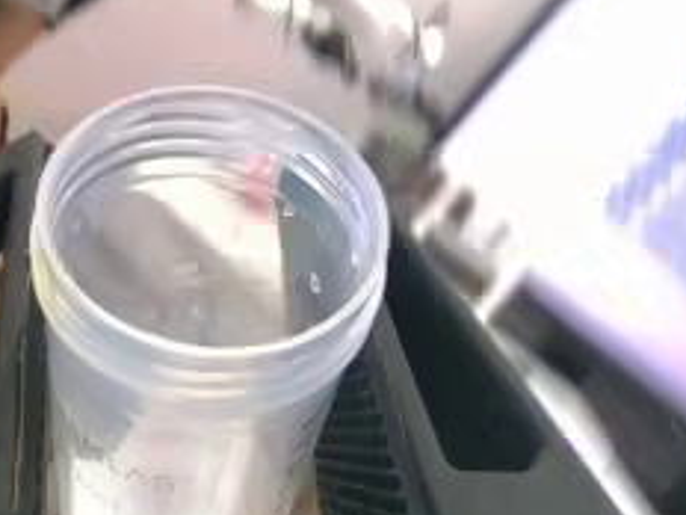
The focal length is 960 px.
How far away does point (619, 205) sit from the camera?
2.731 meters

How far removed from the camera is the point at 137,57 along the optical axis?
9.787ft

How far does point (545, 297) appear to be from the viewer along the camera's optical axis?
2.787 meters

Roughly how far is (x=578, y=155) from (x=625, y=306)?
417 mm

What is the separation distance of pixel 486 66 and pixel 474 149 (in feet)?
0.825

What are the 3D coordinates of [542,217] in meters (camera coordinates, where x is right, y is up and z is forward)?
(0.504, 0.108, 2.747)

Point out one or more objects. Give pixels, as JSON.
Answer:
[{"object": "tube", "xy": [190, 377]}]

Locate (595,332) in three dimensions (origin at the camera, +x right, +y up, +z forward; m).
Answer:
(0.642, -0.197, 2.797)

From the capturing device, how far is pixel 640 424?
2.965 meters

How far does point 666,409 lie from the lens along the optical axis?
284.3 centimetres

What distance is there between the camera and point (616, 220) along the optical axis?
2738 mm

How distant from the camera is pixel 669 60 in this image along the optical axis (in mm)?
2662

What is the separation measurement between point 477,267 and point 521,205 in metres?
0.964

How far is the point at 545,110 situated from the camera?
2.698 m
